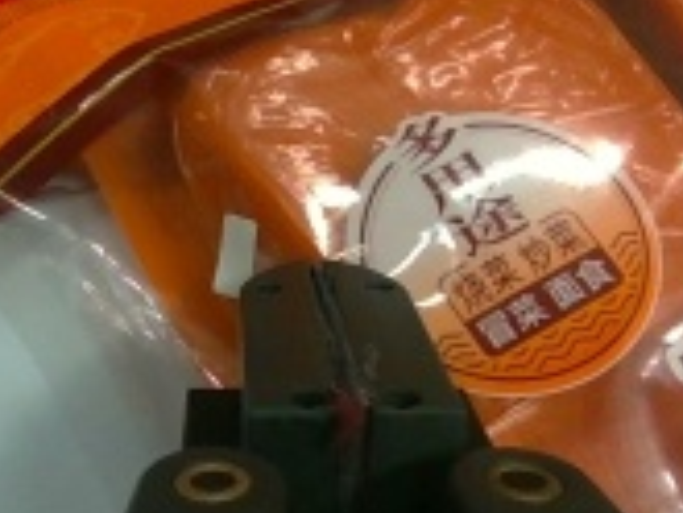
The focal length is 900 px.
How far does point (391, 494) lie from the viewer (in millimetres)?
77

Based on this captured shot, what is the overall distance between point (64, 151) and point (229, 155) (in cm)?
2.1

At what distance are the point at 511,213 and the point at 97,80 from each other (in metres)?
0.05

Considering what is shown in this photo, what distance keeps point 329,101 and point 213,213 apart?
0.063 feet

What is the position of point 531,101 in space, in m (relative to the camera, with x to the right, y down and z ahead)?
(0.023, -0.019, 0.114)

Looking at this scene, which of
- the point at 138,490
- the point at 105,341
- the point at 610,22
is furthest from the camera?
the point at 610,22

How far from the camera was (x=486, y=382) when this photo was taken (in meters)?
0.10

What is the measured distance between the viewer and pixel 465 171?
107 millimetres

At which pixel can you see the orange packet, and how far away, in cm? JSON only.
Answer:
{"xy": [676, 126], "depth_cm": 11.8}

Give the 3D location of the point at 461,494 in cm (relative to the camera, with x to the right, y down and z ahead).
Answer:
(0.9, 1.9, 7.1)

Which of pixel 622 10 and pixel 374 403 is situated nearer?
pixel 374 403

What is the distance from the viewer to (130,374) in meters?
0.10

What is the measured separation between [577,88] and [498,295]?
0.03 metres

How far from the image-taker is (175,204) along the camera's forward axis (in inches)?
4.31

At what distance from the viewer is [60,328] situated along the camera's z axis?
0.341ft

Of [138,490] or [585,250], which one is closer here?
[138,490]

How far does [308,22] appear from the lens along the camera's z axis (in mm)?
116

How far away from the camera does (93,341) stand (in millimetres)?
102
